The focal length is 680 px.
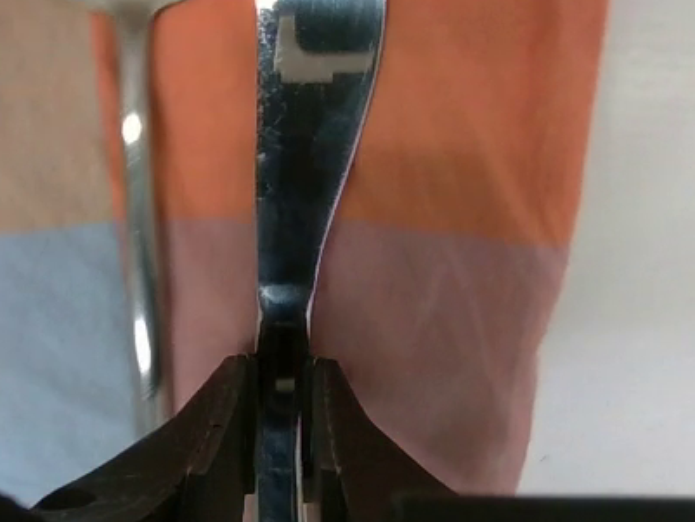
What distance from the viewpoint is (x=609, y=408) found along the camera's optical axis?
171mm

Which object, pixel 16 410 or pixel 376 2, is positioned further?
pixel 16 410

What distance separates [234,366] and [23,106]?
0.211 ft

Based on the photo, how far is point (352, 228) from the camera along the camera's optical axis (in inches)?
5.44

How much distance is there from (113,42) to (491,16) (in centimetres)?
6.9

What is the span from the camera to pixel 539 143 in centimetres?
13.3

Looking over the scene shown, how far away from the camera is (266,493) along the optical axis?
0.478 ft

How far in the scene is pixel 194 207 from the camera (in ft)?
0.446

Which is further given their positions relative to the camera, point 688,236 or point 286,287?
point 688,236

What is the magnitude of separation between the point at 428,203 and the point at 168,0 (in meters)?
0.061

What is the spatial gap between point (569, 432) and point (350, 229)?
0.265ft

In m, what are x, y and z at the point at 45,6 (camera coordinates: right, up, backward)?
(-0.055, 0.046, -0.121)

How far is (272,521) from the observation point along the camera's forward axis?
0.484 ft

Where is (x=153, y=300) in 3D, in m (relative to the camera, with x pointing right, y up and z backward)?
(-0.041, -0.008, -0.140)

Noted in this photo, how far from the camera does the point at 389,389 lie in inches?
5.85

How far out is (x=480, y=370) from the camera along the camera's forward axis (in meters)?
0.149

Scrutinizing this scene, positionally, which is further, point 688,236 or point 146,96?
point 688,236

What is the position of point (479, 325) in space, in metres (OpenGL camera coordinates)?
(0.028, -0.014, -0.145)

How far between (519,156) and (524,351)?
4.3cm

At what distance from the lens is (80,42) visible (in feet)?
0.407

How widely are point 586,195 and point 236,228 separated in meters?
0.076
